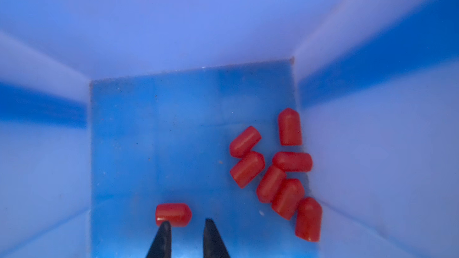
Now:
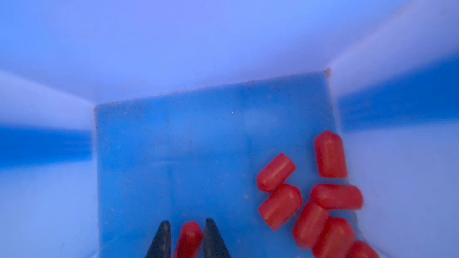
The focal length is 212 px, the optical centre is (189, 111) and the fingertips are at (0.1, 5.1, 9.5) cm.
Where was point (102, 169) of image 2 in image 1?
[94, 137]
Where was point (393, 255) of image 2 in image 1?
[333, 205]
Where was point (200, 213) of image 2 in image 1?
[181, 177]
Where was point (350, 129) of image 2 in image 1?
[306, 107]
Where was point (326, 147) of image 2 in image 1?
[286, 121]
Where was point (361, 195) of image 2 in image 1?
[311, 160]
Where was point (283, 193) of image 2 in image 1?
[250, 158]
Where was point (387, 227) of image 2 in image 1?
[327, 182]
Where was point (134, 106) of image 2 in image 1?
[126, 83]
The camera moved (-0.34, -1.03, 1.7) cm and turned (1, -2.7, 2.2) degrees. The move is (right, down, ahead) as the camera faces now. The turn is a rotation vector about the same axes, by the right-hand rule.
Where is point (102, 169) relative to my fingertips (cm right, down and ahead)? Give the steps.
In image 1: (94, 137)
Lens distortion: small
Corrected for the turn = (94, 137) rotated by (-1, 2.7, -2.2) degrees = (107, 144)
Shift in y = 144 - 169 = -25 px
Pixels from centre = 144 - 111 = 33 px
Depth = (focal length · move down - pixels from centre · move ahead) / shift = (212 · (-1.03) - 33 · 1.7) / (-25) = (-218.36 - 56.1) / (-25) = -274.46 / (-25) = 11.0 cm
Right of the camera ≈ -4.5 cm
Down from the camera ≈ 2.8 cm
From the fingertips = (right, down, depth) - fingertips = (-4.5, 2.8, 11.0) - (0.1, 5.1, 9.5) = (-4.6, -2.3, 1.5) cm
Would the fingertips close on that exact spot? no
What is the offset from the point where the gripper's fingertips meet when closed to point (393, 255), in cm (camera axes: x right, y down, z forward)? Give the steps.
In image 1: (333, 205)
Lens distortion: small
Corrected for the turn = (333, 205) rotated by (-1, 2.7, -2.2) degrees = (353, 207)
Shift in y = 207 - 255 = -48 px
Pixels from centre = 207 - 111 = 96 px
Depth = (focal length · move down - pixels from centre · move ahead) / shift = (212 · (-1.03) - 96 · 1.7) / (-48) = (-218.36 - 163.2) / (-48) = -381.56 / (-48) = 7.9 cm
Right of the camera ≈ 7.7 cm
Down from the camera ≈ 5.1 cm
From the fingertips = (right, down, depth) - fingertips = (7.7, 5.1, 7.9) - (0.1, 5.1, 9.5) = (7.6, 0.0, -1.6) cm
Would the fingertips close on that exact spot? no
